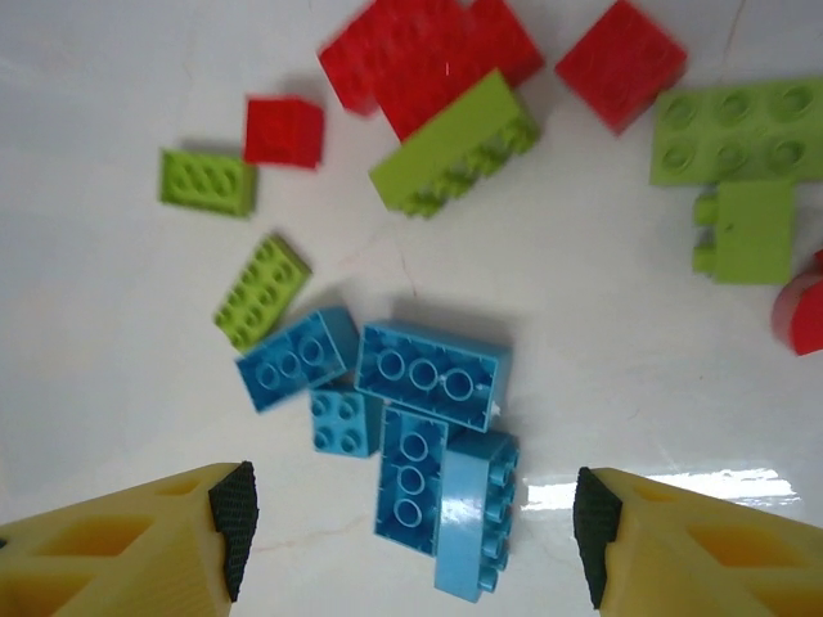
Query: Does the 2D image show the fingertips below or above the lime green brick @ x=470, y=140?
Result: In the 2D image, the fingertips are below the lime green brick @ x=470, y=140.
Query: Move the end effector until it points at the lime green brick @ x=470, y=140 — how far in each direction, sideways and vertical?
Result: It needs 2.0 centimeters right and 4.4 centimeters up.
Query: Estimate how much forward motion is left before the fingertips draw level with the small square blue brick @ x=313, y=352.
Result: Close to 14.2 centimeters.
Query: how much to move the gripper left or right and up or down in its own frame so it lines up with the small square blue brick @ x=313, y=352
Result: Go 5.0 centimeters left and 5.8 centimeters down.
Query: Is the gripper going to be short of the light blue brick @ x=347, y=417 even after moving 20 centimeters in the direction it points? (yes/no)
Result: no
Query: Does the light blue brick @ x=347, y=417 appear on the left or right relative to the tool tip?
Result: Left, I think.
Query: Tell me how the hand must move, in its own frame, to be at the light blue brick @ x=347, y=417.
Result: Move the gripper 3.1 centimeters left, 8.0 centimeters down and 12.0 centimeters forward.
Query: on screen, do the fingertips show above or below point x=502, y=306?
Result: In the image, the fingertips are below point x=502, y=306.
